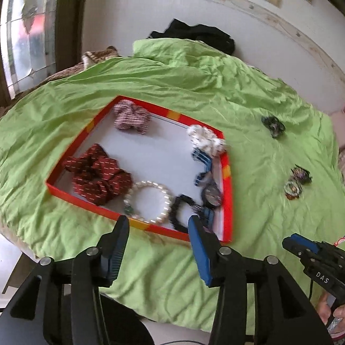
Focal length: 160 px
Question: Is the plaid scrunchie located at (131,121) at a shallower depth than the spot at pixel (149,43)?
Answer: Yes

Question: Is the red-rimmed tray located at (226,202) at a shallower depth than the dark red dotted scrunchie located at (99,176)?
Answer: No

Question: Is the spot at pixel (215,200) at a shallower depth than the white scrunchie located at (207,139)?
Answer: Yes

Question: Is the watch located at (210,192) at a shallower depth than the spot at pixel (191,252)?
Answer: No

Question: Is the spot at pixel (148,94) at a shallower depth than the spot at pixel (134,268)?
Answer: No

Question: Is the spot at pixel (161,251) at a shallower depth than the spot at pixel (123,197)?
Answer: Yes

